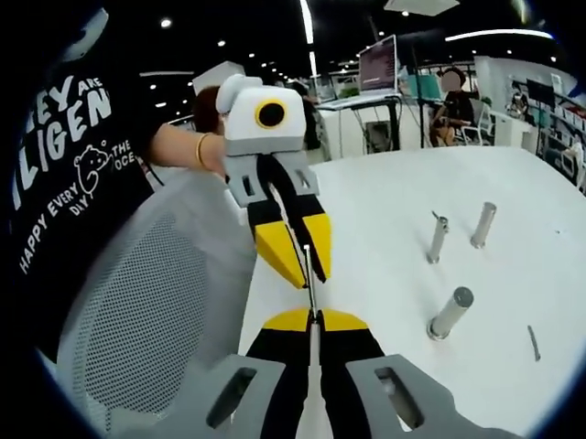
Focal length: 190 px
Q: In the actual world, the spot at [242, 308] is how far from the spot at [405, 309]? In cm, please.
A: approximately 22.4 cm
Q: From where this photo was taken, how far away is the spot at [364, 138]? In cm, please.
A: approximately 182.8 cm
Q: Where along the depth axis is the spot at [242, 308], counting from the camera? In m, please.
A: approximately 0.262 m
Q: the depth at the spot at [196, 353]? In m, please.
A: approximately 0.175 m
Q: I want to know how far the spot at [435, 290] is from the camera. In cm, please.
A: approximately 17.0 cm
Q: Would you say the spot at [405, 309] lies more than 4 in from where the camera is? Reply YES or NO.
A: YES
